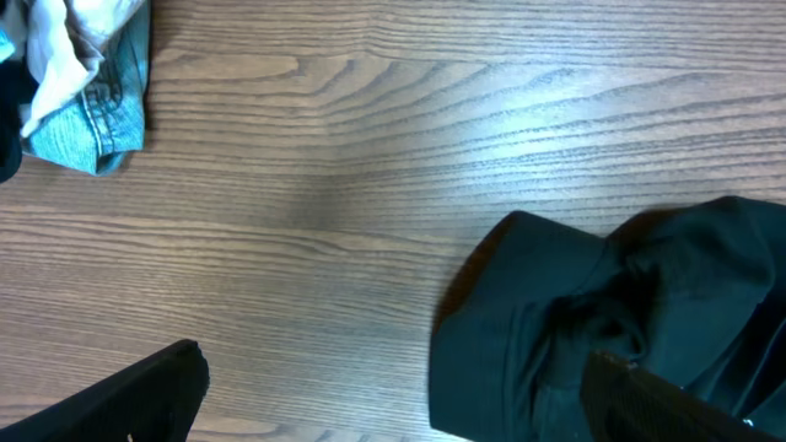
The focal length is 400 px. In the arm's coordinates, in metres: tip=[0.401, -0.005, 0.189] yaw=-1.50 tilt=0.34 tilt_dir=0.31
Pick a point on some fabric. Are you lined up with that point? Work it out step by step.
Fabric: pixel (91, 130)
Spot straight below the gripper: (415, 236)
Offset right in the picture ≈ -0.205 m
Offset up in the picture ≈ 0.071 m
Picture right, in the arm's axes = (cos(yaw), sin(yaw)) = (cos(-1.50), sin(-1.50)) = (0.071, -0.997)
Picture up, in the arm's axes = (-sin(yaw), cos(yaw)) = (0.997, 0.071)
Move = offset right × picture right + offset up × picture up = -0.205 × (0.071, -0.997) + 0.071 × (0.997, 0.071) = (0.056, 0.209) m
Target = tip + move = (0.401, -0.005) + (0.056, 0.209) = (0.457, 0.204) m
Distance to move = √(0.056² + 0.209²) = 0.216 m
Lined up (within 0.02 m)? 0.216 ≥ 0.02, so no
